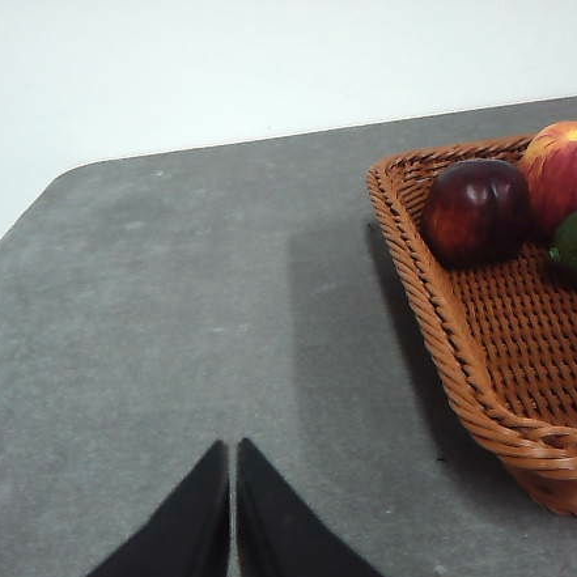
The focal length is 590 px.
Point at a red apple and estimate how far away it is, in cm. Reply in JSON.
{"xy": [475, 212], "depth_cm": 34.2}
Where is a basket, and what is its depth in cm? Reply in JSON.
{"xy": [509, 336], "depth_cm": 31.1}
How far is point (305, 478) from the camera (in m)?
0.268
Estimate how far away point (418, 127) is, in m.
0.670
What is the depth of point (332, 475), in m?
0.267
